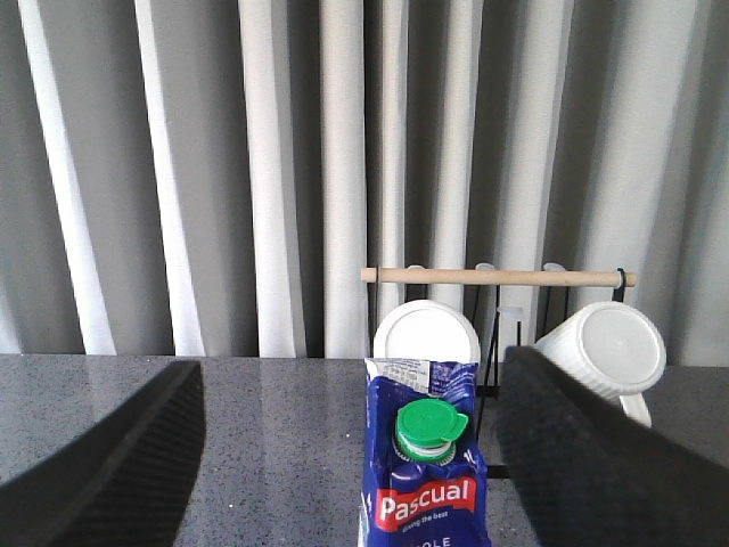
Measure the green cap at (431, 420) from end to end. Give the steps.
Real size ≈ 3.3 cm
Edge pixels: (411, 458), (442, 400)
Size in the image = √((442 - 411)² + (458 - 400)²) = 66 px
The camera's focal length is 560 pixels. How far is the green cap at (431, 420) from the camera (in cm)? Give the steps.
Depth = focal length · real size / size in the image = 560 · 3.3 / 66 = 28.0 cm
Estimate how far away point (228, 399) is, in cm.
62.9
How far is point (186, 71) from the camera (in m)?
0.597
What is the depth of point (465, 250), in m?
0.624
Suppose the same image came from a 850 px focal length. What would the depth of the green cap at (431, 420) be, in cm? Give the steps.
Depth = focal length · real size / size in the image = 850 · 3.3 / 66 = 42.5 cm
